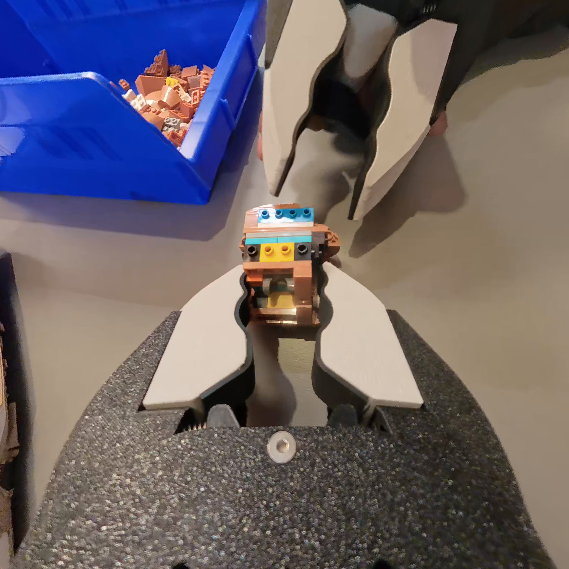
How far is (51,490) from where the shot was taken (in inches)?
1.85

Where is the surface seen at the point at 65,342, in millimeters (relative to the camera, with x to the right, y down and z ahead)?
(-162, 43, 176)

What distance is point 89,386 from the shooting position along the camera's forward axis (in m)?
0.161

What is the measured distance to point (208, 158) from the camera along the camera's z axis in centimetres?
16.5

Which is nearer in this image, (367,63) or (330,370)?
(330,370)

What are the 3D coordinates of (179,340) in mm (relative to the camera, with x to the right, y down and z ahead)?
(-35, 19, 80)

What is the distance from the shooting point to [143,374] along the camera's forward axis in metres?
0.069

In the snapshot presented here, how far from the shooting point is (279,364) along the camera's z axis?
147 millimetres

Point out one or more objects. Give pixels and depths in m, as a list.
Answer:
- small brick model (277, 252): 0.112 m
- blue bin (92, 154): 0.158 m

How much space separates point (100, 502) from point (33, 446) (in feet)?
0.593

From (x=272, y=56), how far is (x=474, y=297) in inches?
6.59

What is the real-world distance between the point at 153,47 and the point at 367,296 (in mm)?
362

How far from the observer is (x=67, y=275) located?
0.199m

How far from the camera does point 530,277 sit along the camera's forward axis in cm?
14.0

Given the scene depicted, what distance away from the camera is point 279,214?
5.04 inches

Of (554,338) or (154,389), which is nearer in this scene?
(154,389)

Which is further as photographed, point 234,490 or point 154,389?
point 154,389

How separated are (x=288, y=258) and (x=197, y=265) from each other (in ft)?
0.324
